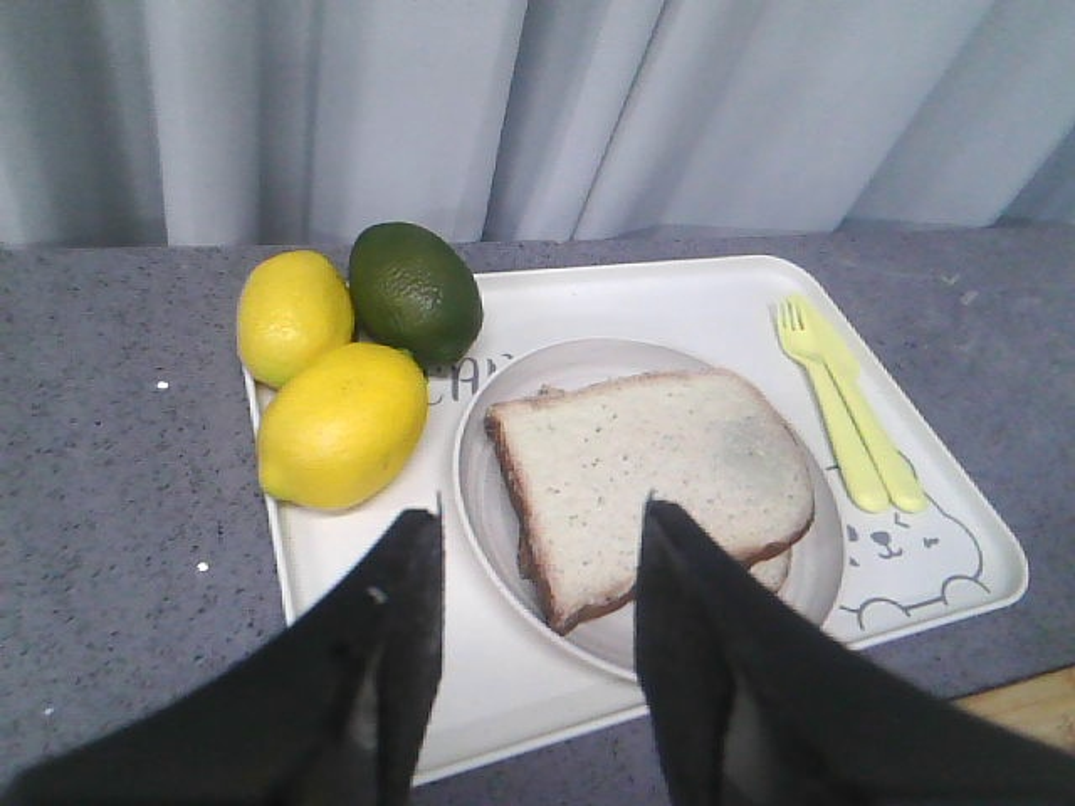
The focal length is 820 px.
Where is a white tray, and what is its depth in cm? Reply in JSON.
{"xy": [946, 563], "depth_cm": 44.9}
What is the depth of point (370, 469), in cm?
35.6
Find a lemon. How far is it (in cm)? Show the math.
Location: (296, 311)
Edges: (239, 345), (342, 277)
Size in the image = sqrt((342 - 239)^2 + (345 - 277)^2) = 123 px
True size: about 6.0 cm
Depth = focal length * true size / size in the image = 820 * 6.0 / 123 = 40.0 cm
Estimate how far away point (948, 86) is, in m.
0.59
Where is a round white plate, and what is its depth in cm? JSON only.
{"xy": [568, 365], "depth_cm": 47.5}
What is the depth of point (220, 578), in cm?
35.4
